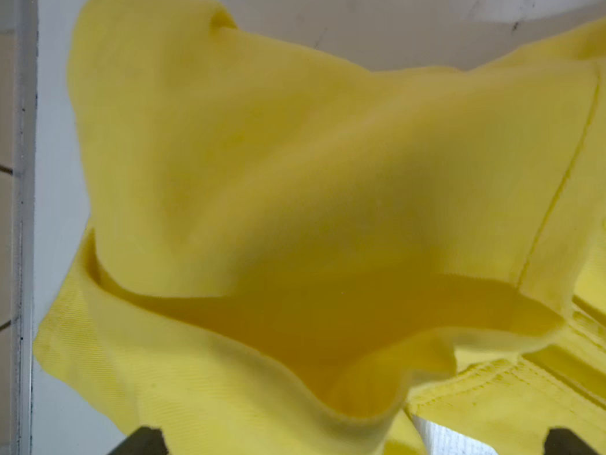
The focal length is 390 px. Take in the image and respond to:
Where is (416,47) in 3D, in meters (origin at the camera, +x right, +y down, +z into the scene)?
(0.065, -0.094, 0.211)

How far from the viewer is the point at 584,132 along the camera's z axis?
0.378 ft

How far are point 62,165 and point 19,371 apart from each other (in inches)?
8.41

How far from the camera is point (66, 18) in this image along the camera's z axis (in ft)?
0.942

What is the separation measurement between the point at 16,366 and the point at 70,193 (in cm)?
20.0

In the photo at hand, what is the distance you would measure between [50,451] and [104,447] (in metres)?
0.052

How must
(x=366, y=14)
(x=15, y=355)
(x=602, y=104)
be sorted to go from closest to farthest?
(x=602, y=104)
(x=366, y=14)
(x=15, y=355)

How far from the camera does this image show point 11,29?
0.355 metres

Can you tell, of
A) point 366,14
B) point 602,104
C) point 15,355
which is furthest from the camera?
point 15,355

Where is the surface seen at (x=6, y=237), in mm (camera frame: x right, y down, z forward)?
(-253, 8, 374)

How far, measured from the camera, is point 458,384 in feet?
0.644

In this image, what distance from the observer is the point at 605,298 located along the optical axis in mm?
165

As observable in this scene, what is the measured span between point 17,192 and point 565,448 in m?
0.428

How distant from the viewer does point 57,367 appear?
0.300 meters

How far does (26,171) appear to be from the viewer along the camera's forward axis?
0.370 meters

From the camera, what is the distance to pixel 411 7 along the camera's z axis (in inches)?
8.26

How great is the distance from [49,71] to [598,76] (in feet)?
1.077

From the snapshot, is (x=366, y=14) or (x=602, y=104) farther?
(x=366, y=14)

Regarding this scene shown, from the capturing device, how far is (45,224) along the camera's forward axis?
0.307 metres

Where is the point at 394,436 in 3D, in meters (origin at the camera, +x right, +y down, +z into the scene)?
(0.053, 0.113, 0.217)

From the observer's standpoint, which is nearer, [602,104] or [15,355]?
[602,104]

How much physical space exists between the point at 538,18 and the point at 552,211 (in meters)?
0.124
